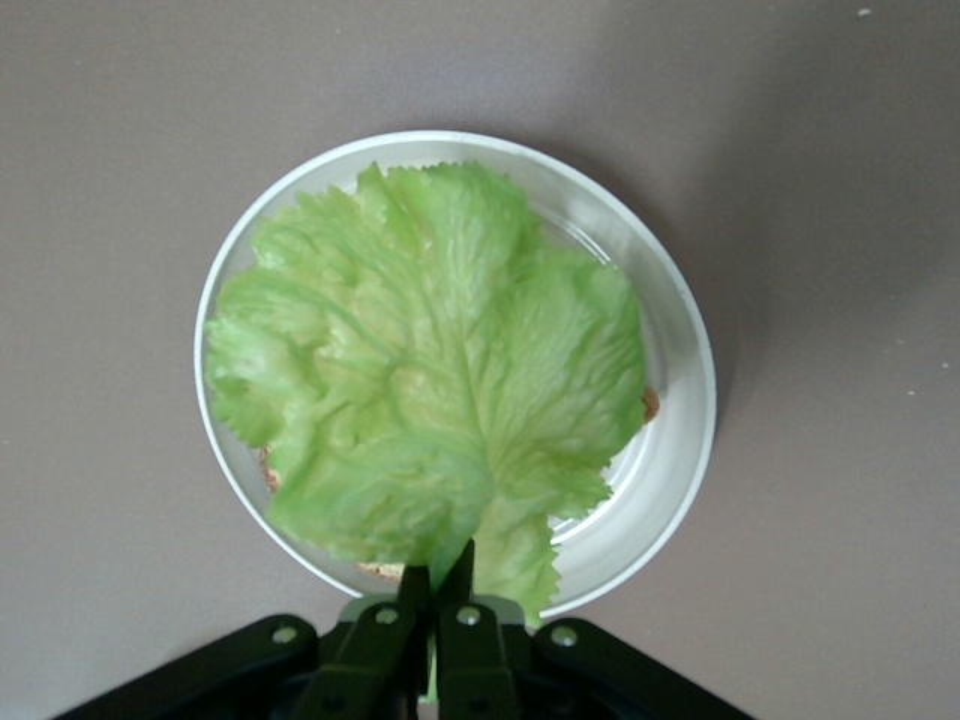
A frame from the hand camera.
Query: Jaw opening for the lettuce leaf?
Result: 4.2 inches
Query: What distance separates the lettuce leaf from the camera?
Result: 5.4 inches
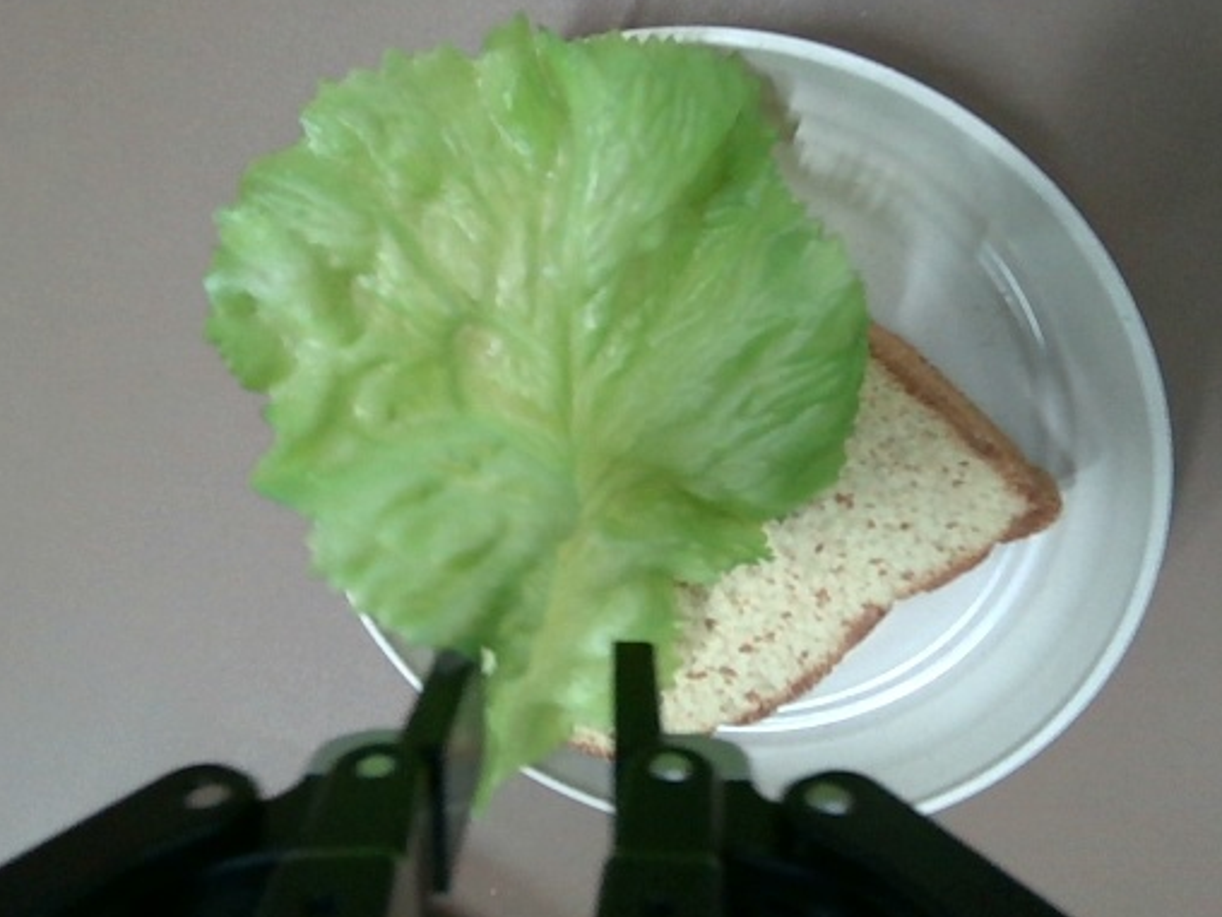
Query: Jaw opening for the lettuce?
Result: 3.9 inches
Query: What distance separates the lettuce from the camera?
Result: 6.0 inches
